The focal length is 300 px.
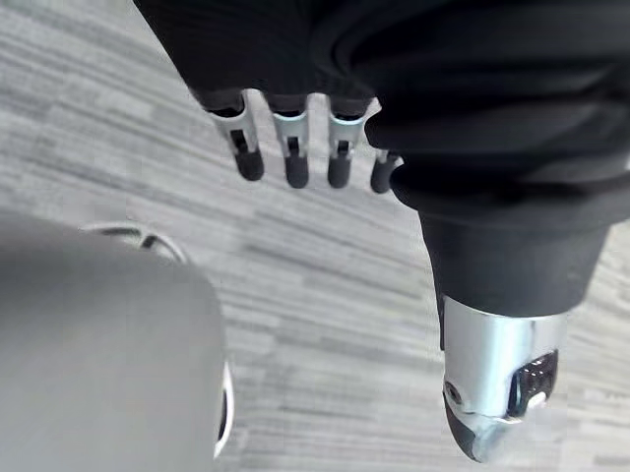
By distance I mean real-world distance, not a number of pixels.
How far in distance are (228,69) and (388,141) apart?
5.6 centimetres

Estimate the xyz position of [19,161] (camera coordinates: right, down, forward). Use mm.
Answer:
(-457, -128, 440)

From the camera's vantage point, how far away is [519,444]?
779 mm

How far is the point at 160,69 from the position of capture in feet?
1.706

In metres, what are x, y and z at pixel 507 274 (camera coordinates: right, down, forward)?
(0.039, 0.006, 0.063)

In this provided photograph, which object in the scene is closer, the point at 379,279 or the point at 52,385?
the point at 52,385

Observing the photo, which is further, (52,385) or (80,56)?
(80,56)

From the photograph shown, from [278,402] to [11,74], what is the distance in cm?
69.5

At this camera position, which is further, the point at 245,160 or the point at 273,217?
the point at 273,217

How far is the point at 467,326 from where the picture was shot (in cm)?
10.2

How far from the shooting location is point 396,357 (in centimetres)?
65.9

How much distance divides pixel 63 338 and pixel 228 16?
165mm

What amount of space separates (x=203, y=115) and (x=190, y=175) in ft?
0.378

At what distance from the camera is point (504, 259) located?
0.200 feet

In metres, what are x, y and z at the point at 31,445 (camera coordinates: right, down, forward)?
(-0.126, 0.086, 0.124)

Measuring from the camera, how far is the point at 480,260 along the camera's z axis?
64 millimetres

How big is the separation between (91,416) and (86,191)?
44.7 centimetres

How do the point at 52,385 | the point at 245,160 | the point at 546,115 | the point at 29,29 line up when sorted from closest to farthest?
the point at 546,115
the point at 52,385
the point at 245,160
the point at 29,29

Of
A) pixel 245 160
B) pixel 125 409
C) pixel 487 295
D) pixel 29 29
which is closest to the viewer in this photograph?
pixel 487 295

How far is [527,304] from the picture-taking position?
85 millimetres

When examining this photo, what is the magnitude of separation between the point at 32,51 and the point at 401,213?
2.365 feet

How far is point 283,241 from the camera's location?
0.582 metres

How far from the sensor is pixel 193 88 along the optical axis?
0.108 metres
